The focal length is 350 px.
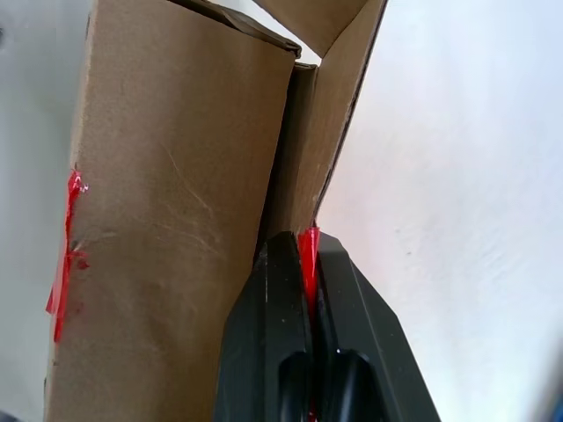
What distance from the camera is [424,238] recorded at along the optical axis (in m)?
0.184

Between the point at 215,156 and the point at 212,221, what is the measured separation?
18mm

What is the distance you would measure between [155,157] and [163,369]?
0.184ft

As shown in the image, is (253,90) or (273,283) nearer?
(273,283)

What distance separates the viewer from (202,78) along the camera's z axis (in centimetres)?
9.4

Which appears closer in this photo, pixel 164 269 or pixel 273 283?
pixel 273 283

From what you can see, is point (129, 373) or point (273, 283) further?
point (129, 373)

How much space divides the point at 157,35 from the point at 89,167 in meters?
0.037

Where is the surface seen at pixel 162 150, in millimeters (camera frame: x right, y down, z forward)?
(-30, -15, 90)

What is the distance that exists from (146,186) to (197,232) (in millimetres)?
18

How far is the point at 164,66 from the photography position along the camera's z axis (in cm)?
8.9

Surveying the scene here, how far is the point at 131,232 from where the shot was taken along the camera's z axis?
8.8 cm

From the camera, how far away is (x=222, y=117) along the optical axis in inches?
3.84

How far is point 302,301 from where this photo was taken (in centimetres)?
6.4

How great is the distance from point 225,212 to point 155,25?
0.051 m

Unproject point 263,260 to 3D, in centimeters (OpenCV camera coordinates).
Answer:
(-0.3, 1.1, 7.1)

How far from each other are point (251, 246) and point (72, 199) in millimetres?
47

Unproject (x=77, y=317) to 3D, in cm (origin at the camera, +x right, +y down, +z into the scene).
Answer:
(-4.8, 2.6, 8.2)

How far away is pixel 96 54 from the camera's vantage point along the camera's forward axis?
0.268 feet

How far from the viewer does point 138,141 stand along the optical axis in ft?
0.286

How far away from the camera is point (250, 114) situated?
100 millimetres
